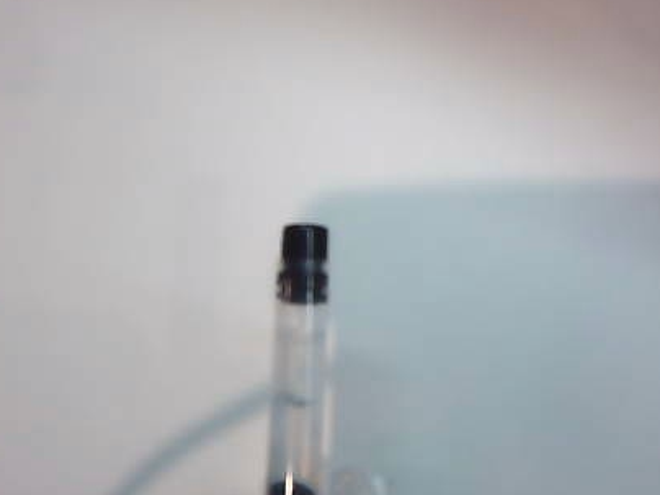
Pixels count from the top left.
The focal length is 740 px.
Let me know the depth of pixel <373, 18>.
146 mm or so.
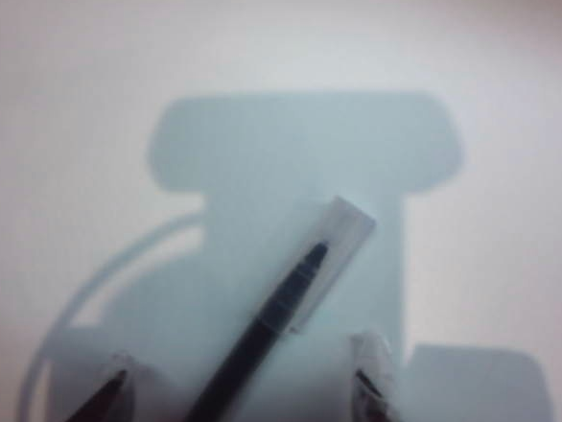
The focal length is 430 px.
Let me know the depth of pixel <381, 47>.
123 mm or so.
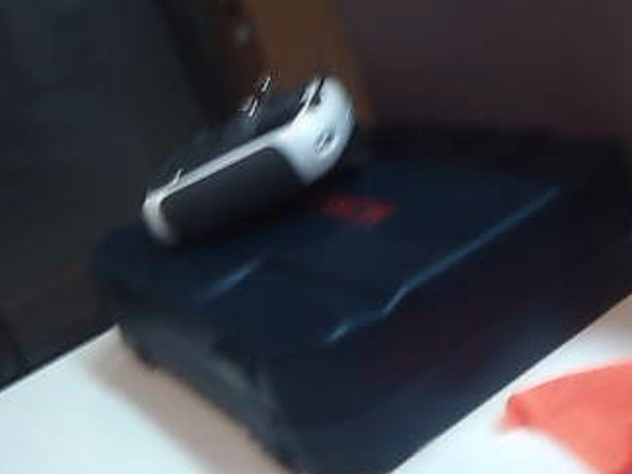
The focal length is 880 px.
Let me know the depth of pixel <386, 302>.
458 mm or so.
